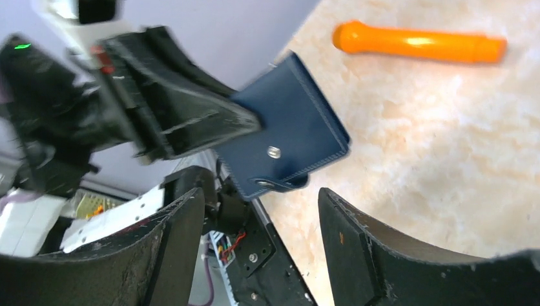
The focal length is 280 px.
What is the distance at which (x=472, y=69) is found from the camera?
32.3 centimetres

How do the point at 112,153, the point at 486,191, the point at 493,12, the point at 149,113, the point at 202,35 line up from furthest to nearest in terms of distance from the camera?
1. the point at 112,153
2. the point at 202,35
3. the point at 493,12
4. the point at 486,191
5. the point at 149,113

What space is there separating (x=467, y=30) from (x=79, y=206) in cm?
82.4

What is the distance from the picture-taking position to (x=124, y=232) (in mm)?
87

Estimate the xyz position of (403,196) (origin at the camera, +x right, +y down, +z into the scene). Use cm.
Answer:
(15.5, 5.0, 32.3)

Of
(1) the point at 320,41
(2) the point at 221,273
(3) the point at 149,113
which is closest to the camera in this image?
(3) the point at 149,113

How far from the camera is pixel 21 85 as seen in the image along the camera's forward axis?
8.72 inches

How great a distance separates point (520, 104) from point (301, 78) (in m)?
0.25

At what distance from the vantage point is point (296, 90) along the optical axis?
18.4cm

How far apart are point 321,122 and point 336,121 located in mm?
10

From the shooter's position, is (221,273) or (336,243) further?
(221,273)

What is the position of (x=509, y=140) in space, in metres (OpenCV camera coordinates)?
(0.237, -0.013, 0.274)

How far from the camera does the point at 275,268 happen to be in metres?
0.41

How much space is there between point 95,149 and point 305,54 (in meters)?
0.41

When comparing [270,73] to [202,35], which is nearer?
[270,73]

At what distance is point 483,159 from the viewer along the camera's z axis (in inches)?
11.14

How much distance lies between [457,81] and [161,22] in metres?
0.51

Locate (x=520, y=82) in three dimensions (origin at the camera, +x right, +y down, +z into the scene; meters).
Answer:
(0.258, -0.073, 0.286)

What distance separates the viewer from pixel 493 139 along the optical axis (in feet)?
0.93

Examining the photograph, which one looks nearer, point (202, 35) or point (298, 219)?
point (298, 219)

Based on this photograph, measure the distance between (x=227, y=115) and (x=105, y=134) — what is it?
12.8cm

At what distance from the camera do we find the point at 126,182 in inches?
27.78

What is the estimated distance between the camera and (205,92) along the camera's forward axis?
20.5cm
